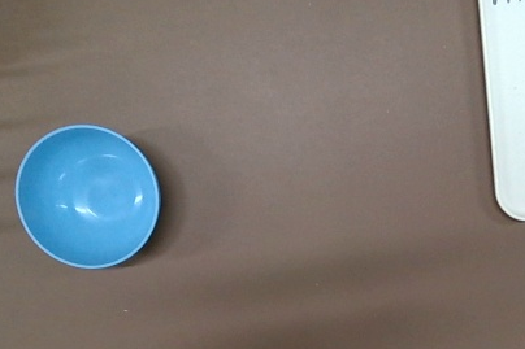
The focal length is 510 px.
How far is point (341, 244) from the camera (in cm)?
52.6
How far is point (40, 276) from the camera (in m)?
0.531
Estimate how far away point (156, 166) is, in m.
0.514
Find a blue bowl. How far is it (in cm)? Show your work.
Pixel: (86, 184)
Opposite edges: (16, 196), (159, 196)
Size in pixels = 159 - 16 = 143 px
True size ≈ 13.1 cm
Depth = focal length * true size / size in pixels = 510 * 13.1 / 143 = 46.7 cm
